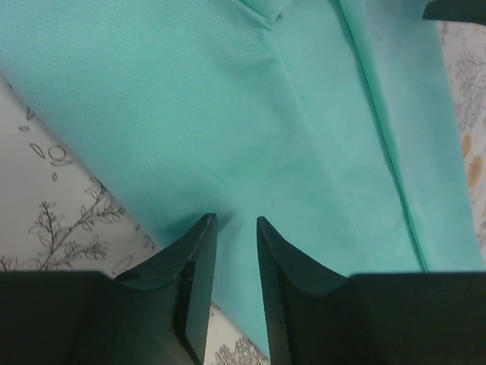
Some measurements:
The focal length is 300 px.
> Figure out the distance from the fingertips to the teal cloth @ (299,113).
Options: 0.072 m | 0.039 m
0.072 m
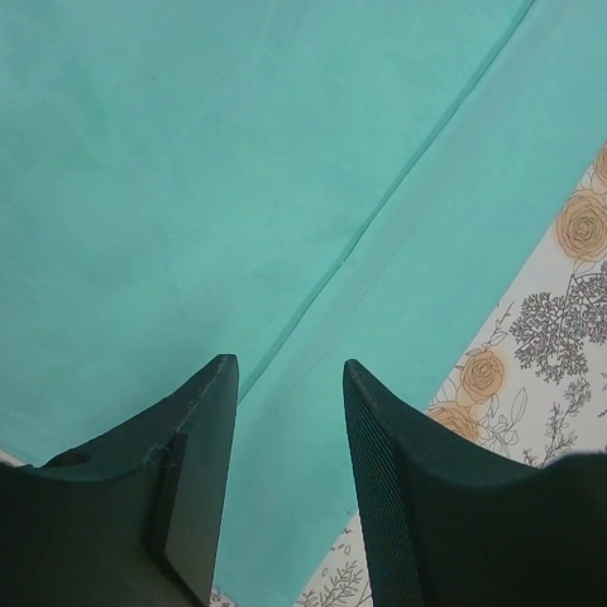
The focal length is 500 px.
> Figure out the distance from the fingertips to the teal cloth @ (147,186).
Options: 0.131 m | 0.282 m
0.131 m
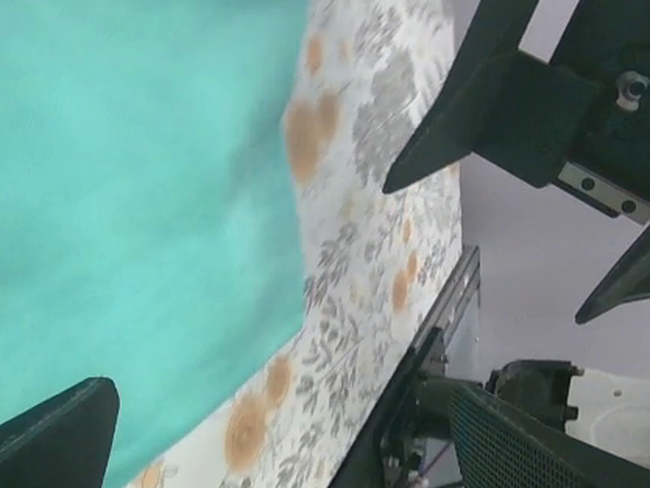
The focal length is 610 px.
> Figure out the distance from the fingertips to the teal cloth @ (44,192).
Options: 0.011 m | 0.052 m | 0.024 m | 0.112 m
0.112 m
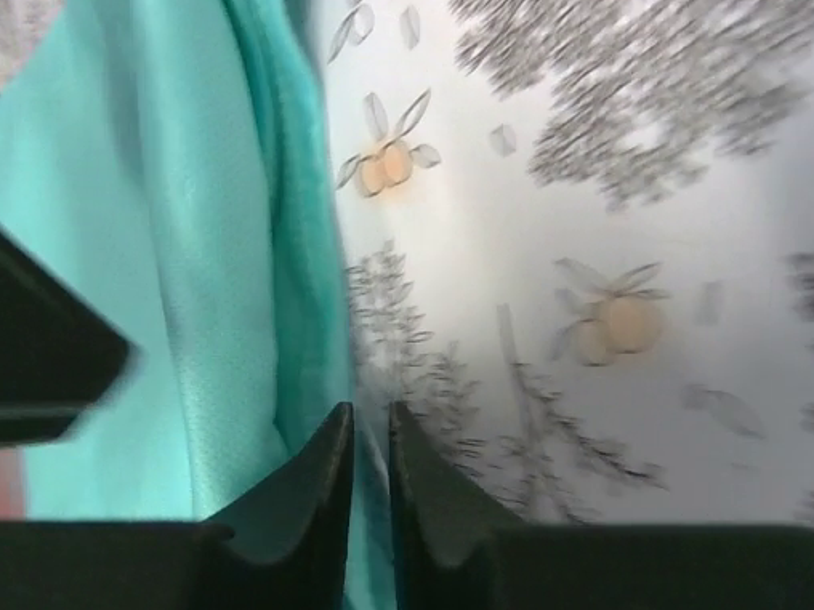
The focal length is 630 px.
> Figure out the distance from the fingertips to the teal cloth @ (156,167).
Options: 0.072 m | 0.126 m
0.072 m
